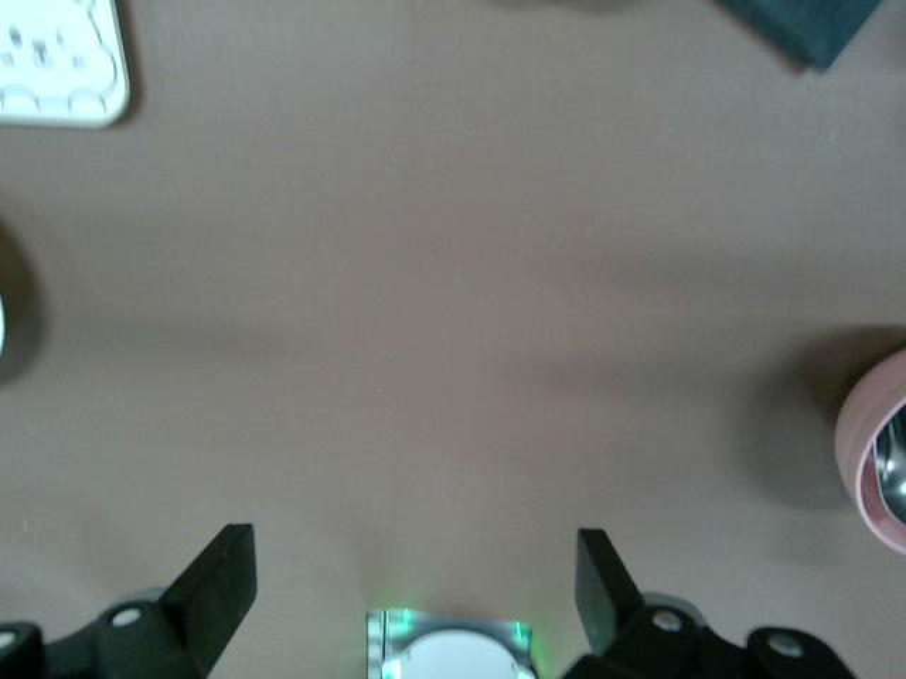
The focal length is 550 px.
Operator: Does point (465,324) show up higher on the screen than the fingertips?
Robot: yes
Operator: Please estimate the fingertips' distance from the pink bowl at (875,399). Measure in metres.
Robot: about 0.425 metres
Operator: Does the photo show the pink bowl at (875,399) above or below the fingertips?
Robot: above
